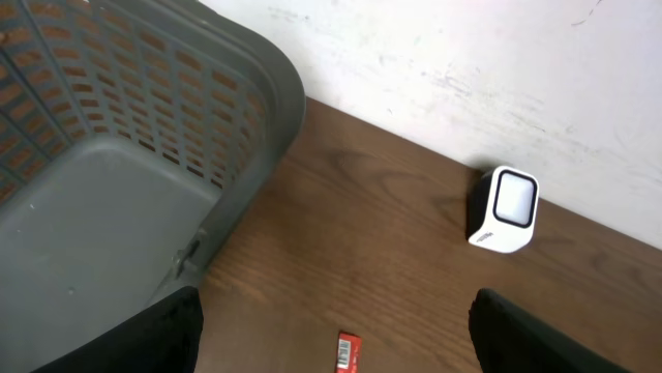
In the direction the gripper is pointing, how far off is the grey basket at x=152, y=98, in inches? Estimated 12.2in.
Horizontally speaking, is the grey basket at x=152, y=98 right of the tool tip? no
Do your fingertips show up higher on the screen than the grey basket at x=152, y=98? No.
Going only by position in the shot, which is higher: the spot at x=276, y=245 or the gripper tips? The spot at x=276, y=245 is higher in the shot.
